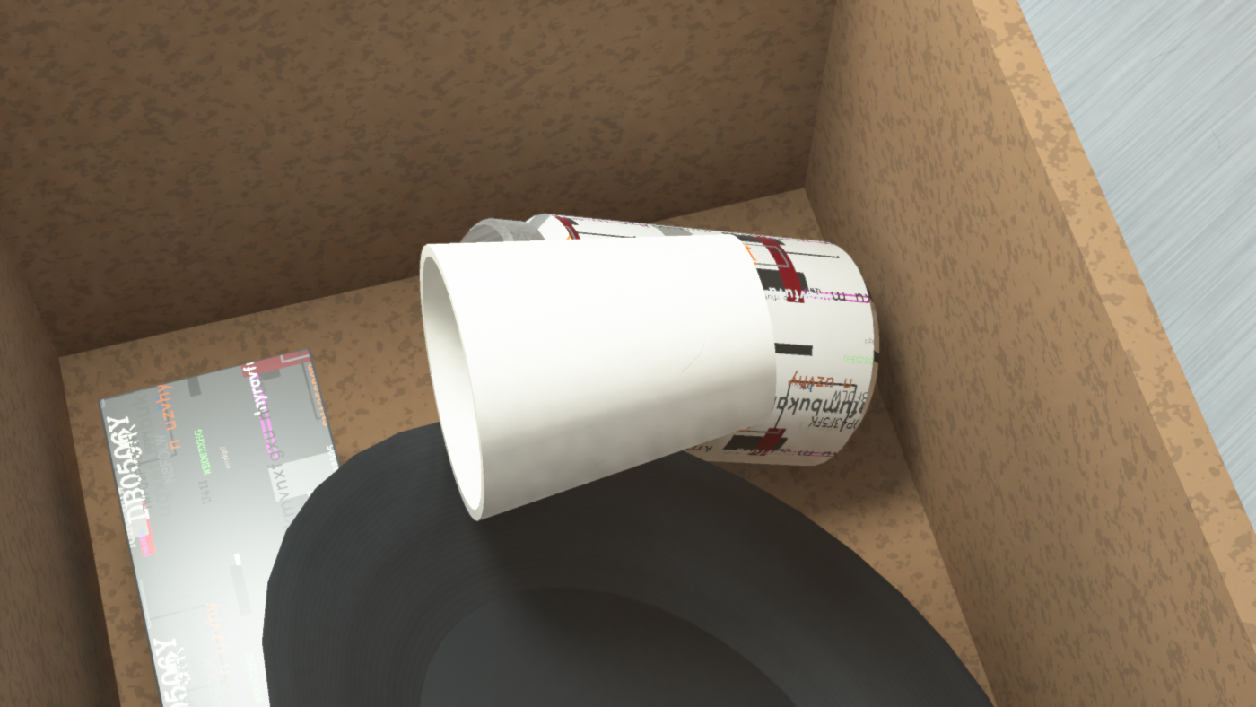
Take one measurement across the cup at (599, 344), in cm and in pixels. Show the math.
Physical span ~ 6.0 cm
Edges: (580, 240), (623, 469)
Span in the image = sqrt((623 - 580)**2 + (469 - 240)**2) = 233 px
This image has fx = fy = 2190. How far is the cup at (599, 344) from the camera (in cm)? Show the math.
Depth = focal length * physical span / span in the image = 2190 * 6.0 / 233 = 56.4 cm
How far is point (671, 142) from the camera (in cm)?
76.1
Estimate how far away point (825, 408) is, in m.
0.705
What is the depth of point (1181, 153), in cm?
82.8
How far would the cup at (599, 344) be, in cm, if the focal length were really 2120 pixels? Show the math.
Depth = focal length * physical span / span in the image = 2120 * 6.0 / 233 = 54.6 cm
